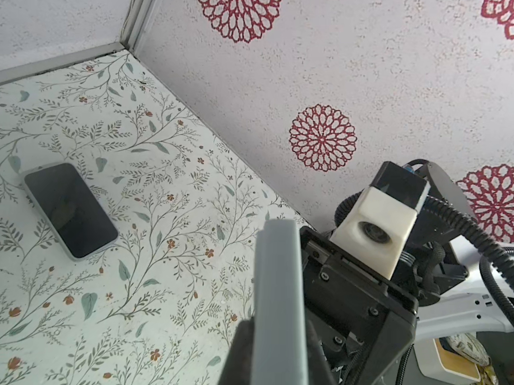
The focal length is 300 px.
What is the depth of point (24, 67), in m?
0.58
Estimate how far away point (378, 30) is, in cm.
61.6
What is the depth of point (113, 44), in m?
0.77
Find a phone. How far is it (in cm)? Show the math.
Position in the image: (57, 189)
Endpoints: (42, 167), (98, 250)
Apparent span = sqrt((98 - 42)**2 + (250 - 167)**2) = 100 px
Actual span ~ 15.2 cm
Distance = focal length * actual span / apparent span = 300 * 15.2 / 100 = 45.6 cm
